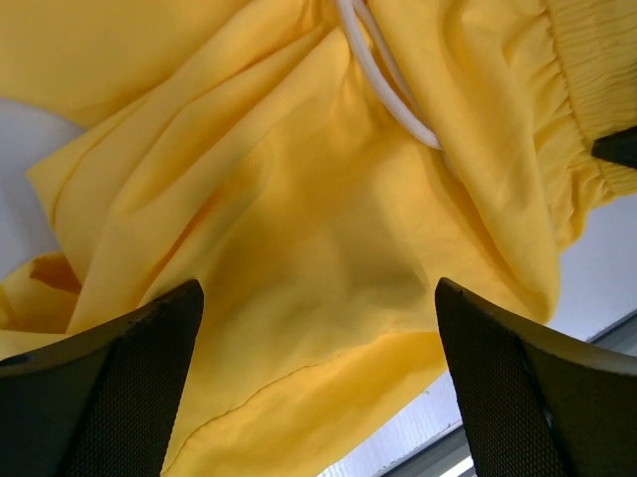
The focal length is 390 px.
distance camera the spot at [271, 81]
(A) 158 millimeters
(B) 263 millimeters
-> A
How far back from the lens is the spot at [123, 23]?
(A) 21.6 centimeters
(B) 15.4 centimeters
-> B
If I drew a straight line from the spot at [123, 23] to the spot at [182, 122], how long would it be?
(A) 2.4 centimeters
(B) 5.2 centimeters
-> B
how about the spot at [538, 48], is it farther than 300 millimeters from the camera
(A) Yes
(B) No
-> B
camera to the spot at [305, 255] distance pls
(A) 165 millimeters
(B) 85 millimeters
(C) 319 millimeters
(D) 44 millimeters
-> A
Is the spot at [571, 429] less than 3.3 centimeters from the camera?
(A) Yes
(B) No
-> B
